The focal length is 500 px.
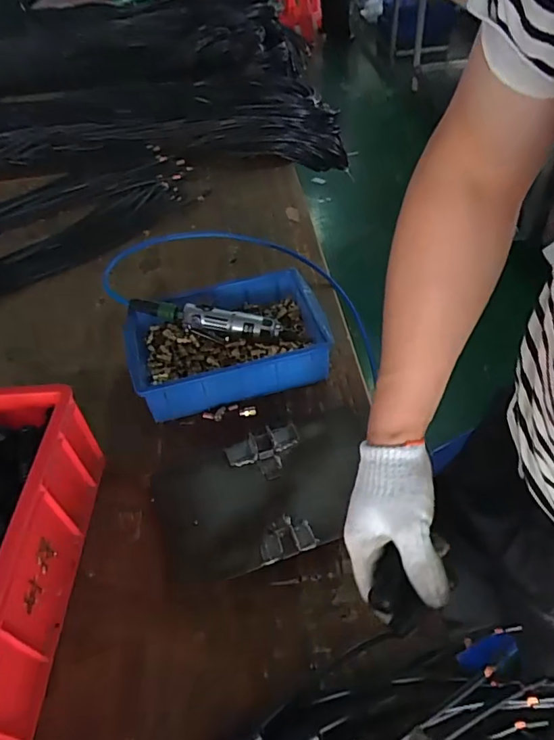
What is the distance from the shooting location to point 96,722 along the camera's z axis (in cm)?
50.2

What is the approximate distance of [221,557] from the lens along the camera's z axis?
585 mm

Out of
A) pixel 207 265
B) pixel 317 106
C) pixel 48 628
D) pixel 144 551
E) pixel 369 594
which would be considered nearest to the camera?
pixel 369 594

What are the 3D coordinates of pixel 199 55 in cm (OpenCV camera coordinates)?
(-26.0, -105.7, 167.3)

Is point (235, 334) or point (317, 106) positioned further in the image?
point (317, 106)

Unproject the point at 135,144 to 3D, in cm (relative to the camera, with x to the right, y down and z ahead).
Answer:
(-36.7, -58.4, 128.7)

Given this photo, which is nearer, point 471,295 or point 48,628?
point 471,295

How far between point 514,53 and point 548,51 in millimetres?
20

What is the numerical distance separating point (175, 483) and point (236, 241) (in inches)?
19.93

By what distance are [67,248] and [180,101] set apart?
58.0cm

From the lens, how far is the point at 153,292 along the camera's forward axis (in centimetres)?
103.8

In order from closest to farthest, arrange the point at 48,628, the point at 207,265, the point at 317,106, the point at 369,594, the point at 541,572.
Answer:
the point at 369,594
the point at 541,572
the point at 48,628
the point at 207,265
the point at 317,106

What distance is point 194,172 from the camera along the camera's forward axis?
4.054 feet

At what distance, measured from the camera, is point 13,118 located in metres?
1.29

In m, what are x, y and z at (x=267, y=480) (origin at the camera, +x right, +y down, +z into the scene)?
(-0.013, 0.144, 0.646)

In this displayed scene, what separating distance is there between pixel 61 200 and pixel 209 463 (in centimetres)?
81.3

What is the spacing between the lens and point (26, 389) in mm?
606

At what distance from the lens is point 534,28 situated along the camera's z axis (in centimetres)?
25.0

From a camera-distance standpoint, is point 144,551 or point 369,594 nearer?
point 369,594

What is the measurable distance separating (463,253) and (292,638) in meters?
0.43

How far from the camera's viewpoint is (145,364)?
772 mm

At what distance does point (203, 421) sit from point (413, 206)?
0.45 metres

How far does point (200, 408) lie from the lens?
2.419 ft
